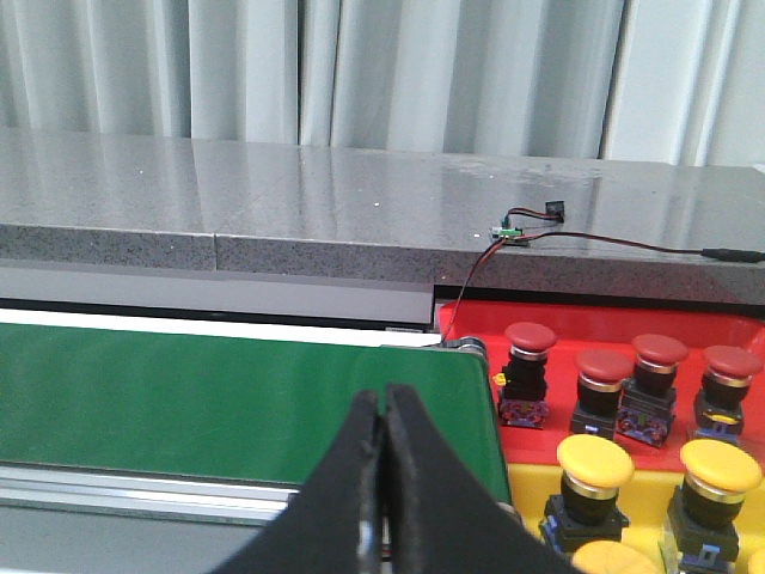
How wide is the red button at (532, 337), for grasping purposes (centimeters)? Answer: 3.6
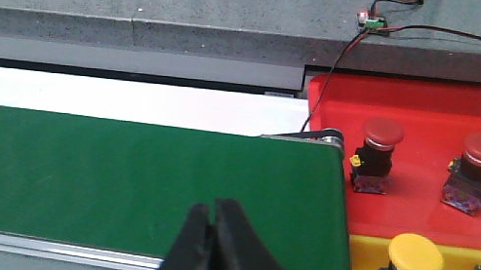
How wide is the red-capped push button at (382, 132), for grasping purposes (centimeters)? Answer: 3.4
